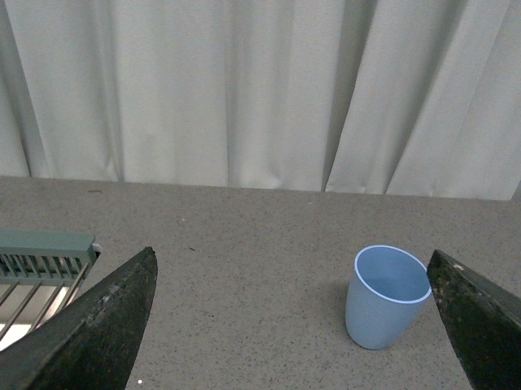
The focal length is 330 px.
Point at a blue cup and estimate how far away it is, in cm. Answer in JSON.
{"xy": [385, 305], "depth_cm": 32.0}
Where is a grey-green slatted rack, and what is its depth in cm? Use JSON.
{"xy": [45, 256], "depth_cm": 47.1}
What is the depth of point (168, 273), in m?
0.460
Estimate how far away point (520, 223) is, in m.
0.616
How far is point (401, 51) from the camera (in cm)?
51.8
